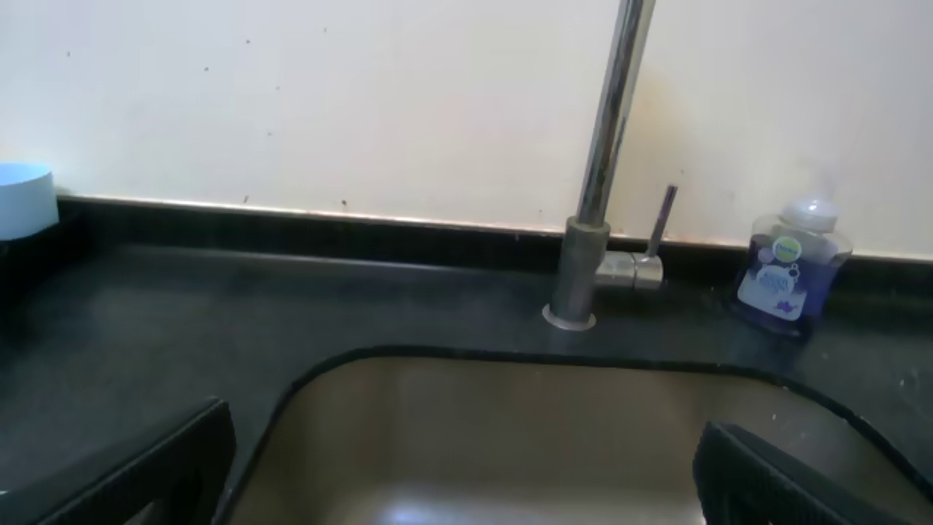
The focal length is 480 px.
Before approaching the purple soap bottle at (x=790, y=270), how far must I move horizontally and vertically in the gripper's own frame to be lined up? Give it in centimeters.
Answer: 28.9 centimeters right, then 12.9 centimeters down.
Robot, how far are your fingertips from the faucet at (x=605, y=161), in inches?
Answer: About 12.1 inches.
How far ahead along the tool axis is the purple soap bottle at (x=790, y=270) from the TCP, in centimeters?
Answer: About 31.1 centimeters.
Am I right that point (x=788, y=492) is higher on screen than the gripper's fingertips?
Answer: No.
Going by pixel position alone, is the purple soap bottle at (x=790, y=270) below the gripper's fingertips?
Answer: No.
